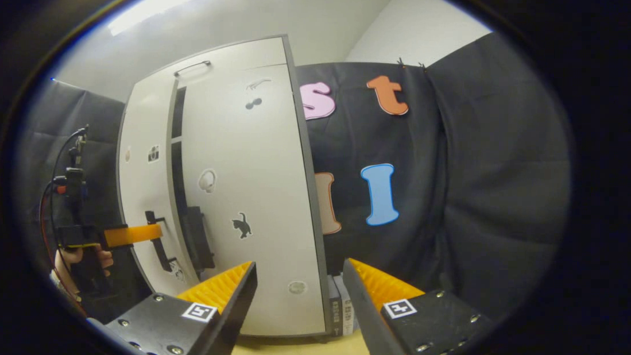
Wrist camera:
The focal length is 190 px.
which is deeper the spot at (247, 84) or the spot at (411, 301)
spot at (247, 84)
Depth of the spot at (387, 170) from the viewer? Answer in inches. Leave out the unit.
30.3
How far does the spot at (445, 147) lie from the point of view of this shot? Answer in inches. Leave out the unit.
28.9
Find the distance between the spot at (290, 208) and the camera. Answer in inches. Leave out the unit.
12.8
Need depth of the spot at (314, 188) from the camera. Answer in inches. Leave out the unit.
13.1
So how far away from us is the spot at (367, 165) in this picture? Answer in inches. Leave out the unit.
30.9
